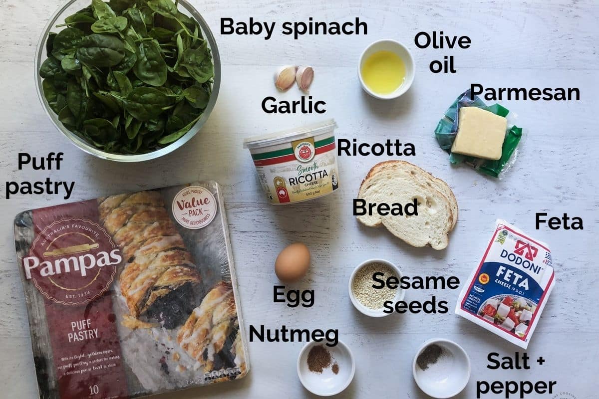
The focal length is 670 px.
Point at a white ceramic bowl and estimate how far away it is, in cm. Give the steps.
Location: (401, 54)
Edges: (382, 39), (396, 98)
Span in pixels = √((396 − 382)² + (98 − 39)²) = 61 px
Physical span ≈ 7.4 cm
Depth = focal length × physical span ÷ span in pixels = 670 × 7.4 ÷ 61 = 81.3 cm
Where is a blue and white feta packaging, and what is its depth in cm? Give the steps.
Location: (509, 285)
Edges: (497, 334), (522, 233)
Span in pixels = √((522 − 497)² + (334 − 233)²) = 104 px
Physical span ≈ 13.2 cm
Depth = focal length × physical span ÷ span in pixels = 670 × 13.2 ÷ 104 = 85.0 cm
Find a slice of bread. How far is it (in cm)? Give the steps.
Location: (404, 193)
Edges: (368, 174), (450, 230)
Span in pixels = √((450 − 368)² + (230 − 174)²) = 99 px
Physical span ≈ 12.5 cm
Depth = focal length × physical span ÷ span in pixels = 670 × 12.5 ÷ 99 = 84.6 cm
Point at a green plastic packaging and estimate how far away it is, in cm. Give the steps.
Location: (451, 130)
Edges: (445, 113), (513, 161)
Span in pixels = √((513 − 445)² + (161 − 113)²) = 83 px
Physical span ≈ 10.5 cm
Depth = focal length × physical span ÷ span in pixels = 670 × 10.5 ÷ 83 = 84.8 cm
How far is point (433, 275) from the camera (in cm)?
85.0
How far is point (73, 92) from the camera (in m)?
0.722
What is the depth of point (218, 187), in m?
0.825
